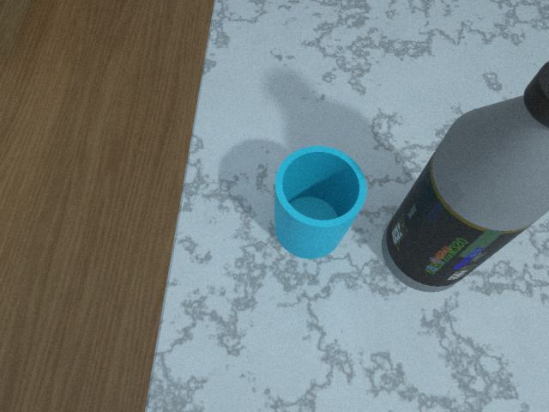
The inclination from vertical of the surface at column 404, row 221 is 0°.
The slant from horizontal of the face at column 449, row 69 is 0°.
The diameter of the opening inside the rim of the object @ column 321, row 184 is 2.0 inches.
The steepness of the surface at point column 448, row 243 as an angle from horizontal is 90°.
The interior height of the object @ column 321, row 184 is 2.4 inches.
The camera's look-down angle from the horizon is 64°.
